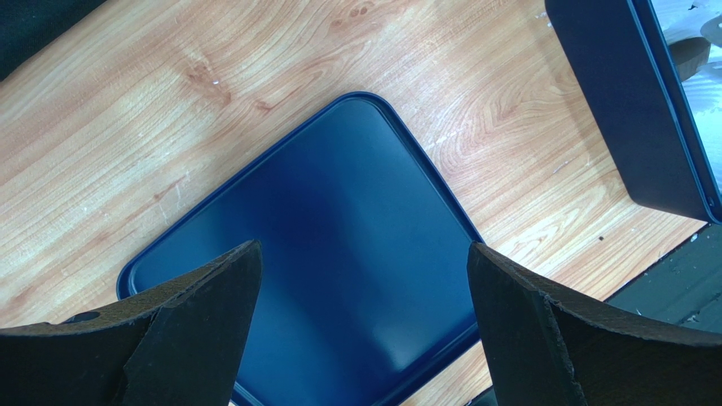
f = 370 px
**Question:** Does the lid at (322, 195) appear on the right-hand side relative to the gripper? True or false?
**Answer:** False.

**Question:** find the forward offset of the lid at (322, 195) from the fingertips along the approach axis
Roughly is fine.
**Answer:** 63 millimetres.

